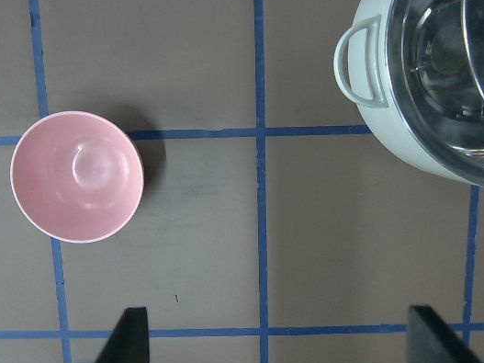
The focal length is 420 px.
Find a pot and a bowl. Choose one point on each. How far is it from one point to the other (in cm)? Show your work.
Pot: at (422, 42), depth ≈ 40.9 cm
Bowl: at (77, 171), depth ≈ 47.4 cm
Gap across the image ≈ 37.8 cm
Depth gap = 47.4 - 40.9 = 6.5 cm
Total distance = sqrt(gap across the image^2 + depth gap^2) = sqrt(37.8^2 + 6.5^2) = 38.4 cm
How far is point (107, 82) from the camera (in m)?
0.47
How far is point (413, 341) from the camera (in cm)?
14.0
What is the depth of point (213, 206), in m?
0.49
